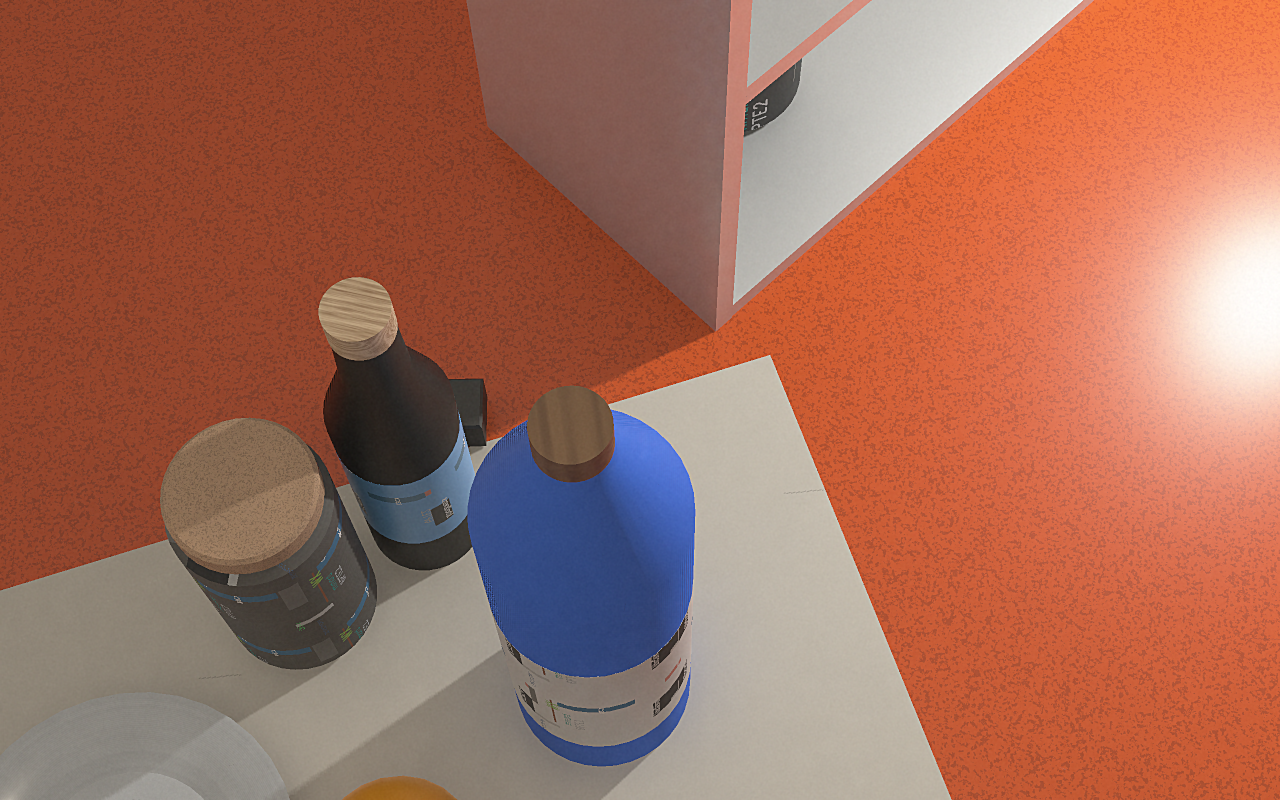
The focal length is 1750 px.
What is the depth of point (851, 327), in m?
0.967
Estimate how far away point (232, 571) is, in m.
0.759
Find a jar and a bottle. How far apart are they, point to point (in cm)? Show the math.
Jar: pixel (269, 542), depth ≈ 75.5 cm
Bottle: pixel (589, 575), depth ≈ 64.2 cm
Gap in the image plane ≈ 14.2 cm
Depth gap = 75.5 - 64.2 = 11.3 cm
Straight-line distance = √(gap in the image plane² + depth gap²) = √(14.2² + 11.3²) = 18.1 cm
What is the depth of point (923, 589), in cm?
90.1
